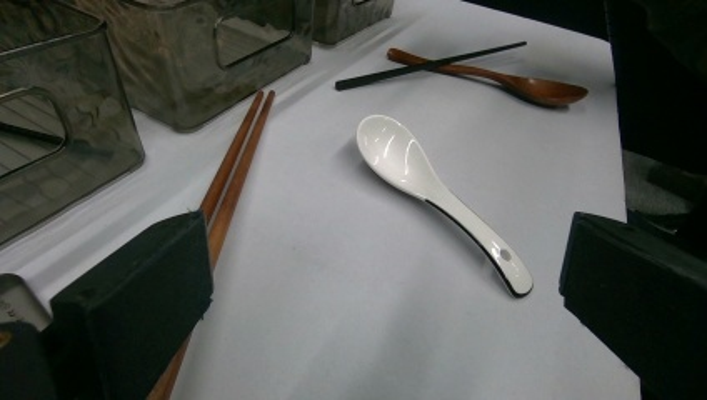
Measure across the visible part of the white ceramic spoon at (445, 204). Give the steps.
Real span ≈ 13.4 cm
Endpoints: (362, 121), (530, 289)
Span in pixels = √((530 - 362)² + (289 - 121)²) = 238 px
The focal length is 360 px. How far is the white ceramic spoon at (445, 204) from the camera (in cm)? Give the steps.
Distance = focal length · real span / span in pixels = 360 · 13.4 / 238 = 20.3 cm
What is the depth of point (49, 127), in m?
0.21
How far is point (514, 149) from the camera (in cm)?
27.1
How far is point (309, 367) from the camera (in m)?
0.14
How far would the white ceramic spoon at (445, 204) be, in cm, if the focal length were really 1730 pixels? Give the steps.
Distance = focal length · real span / span in pixels = 1730 · 13.4 / 238 = 97.4 cm
